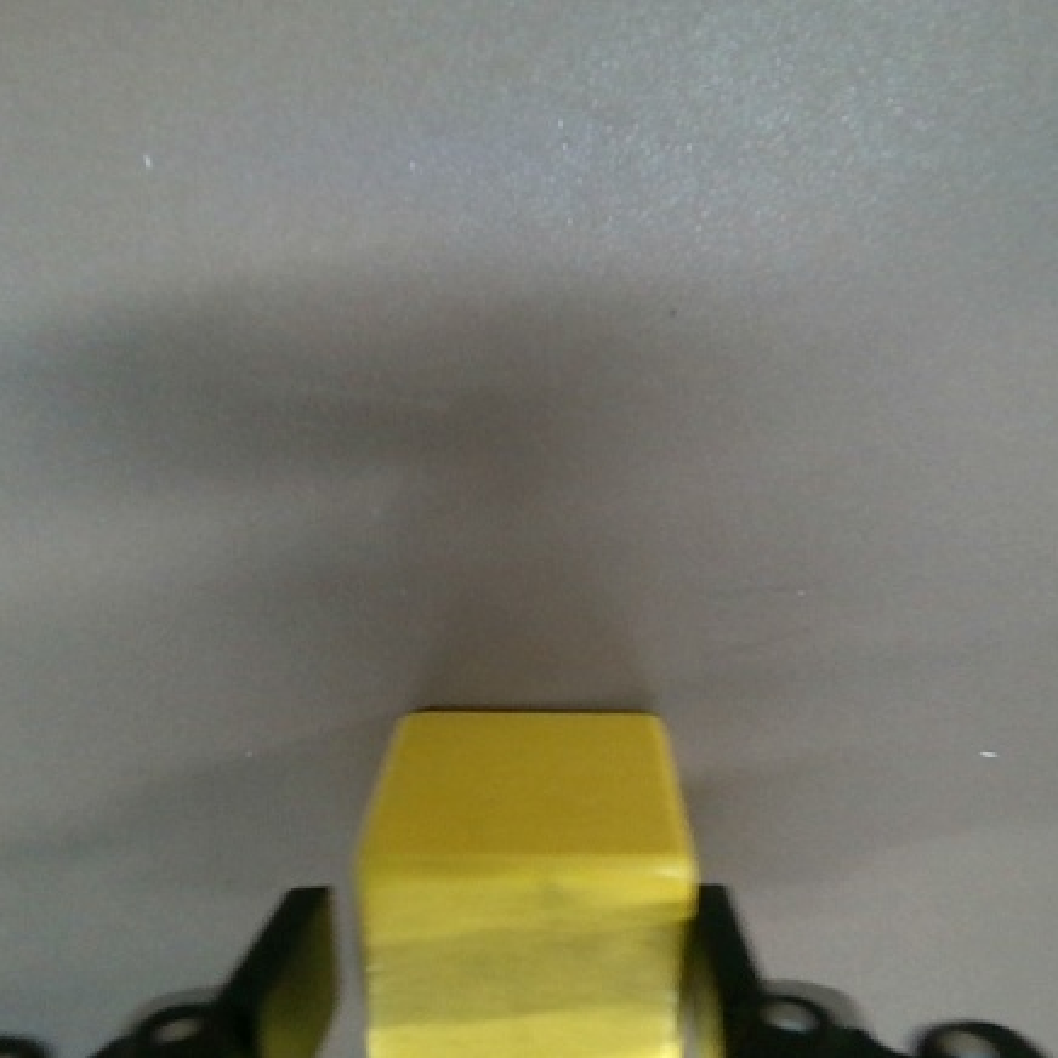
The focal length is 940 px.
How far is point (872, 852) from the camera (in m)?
0.192
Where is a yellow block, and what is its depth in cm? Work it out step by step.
Position in the image: (527, 867)
Edge pixels: (360, 912), (690, 912)
Size in the image = 690 − 360 = 330 px
Actual size ≈ 5.0 cm
Distance from the camera = focal length × actual size ÷ size in the image = 940 × 5.0 ÷ 330 = 14.2 cm
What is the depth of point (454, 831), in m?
0.147
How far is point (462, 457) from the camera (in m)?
0.164
